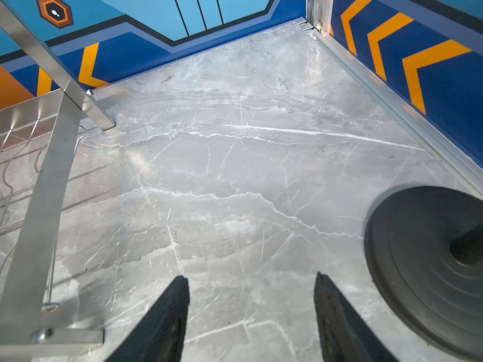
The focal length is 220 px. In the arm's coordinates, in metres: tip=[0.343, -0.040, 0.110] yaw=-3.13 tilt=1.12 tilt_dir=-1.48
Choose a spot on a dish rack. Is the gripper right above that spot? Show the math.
Dish rack: pixel (42, 192)
Going straight down, the gripper lands at: (274, 312)
Gap right in the image ≈ -0.208 m
Gap up in the image ≈ 0.085 m
Image right, in the arm's axes = (cos(yaw), sin(yaw)) = (cos(-3.13), sin(-3.13)) = (-1.000, -0.012)
Image up, in the arm's axes = (-sin(yaw), cos(yaw)) = (0.012, -1.000)
Move = gap right * image right + gap up * image up = -0.208 * (-1.000, -0.012) + 0.085 * (0.012, -1.000) = (0.209, -0.083) m
New position = tip + move = (0.343, -0.040) + (0.209, -0.083) = (0.552, -0.123) m
Distance to move = sqrt(0.209^2 + (-0.083)^2) = 0.225 m
Lined up (within 0.02 m)? 0.225 >= 0.02, so no
